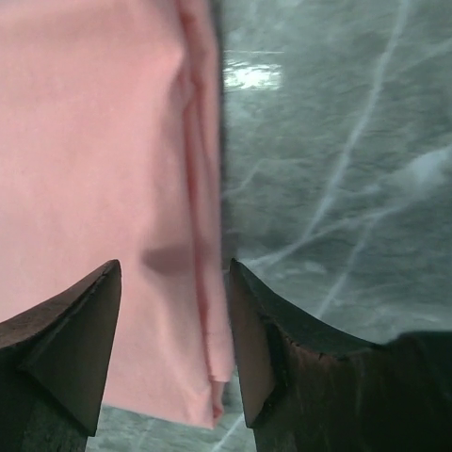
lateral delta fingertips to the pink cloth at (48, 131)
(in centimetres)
Best guess: 6.2 centimetres to the left.
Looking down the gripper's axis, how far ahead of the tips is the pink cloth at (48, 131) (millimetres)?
Close to 66 millimetres.
